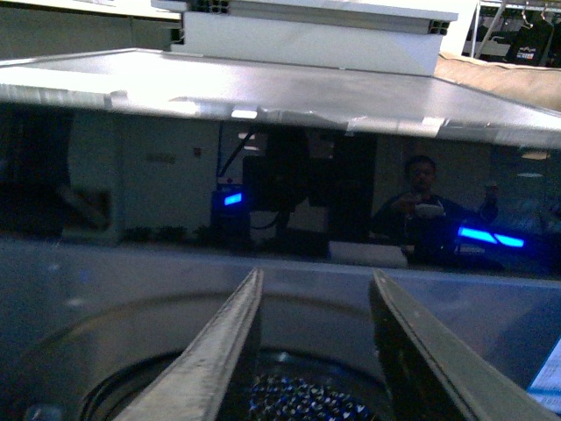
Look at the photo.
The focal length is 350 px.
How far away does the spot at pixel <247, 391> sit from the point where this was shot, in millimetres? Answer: Approximately 84 millimetres
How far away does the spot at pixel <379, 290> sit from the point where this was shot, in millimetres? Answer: Approximately 92 millimetres
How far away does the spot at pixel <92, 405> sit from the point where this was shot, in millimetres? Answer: Approximately 338 millimetres
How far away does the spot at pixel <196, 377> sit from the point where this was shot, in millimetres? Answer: Approximately 61 millimetres
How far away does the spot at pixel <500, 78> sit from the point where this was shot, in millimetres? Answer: Approximately 744 millimetres
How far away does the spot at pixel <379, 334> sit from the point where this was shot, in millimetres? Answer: Approximately 91 millimetres
